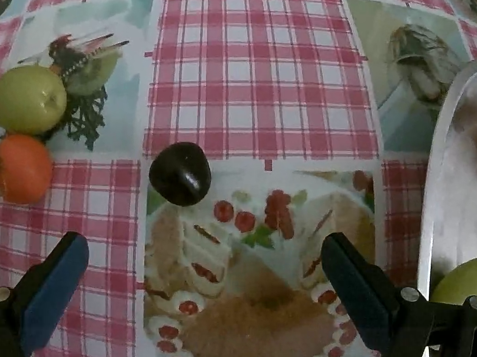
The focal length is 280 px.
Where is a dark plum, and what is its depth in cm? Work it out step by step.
Position in the image: (180, 173)
Edge pixels: (160, 151), (205, 196)
Size in pixels = sqrt((205 - 160)^2 + (196 - 151)^2) = 64 px
Actual size ≈ 2.6 cm
Distance from the camera = focal length * actual size / size in pixels = 280 * 2.6 / 64 = 11.4 cm
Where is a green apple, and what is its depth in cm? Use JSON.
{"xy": [27, 98], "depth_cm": 12.1}
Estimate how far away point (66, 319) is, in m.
0.119
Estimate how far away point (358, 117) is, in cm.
13.3
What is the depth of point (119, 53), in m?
0.157
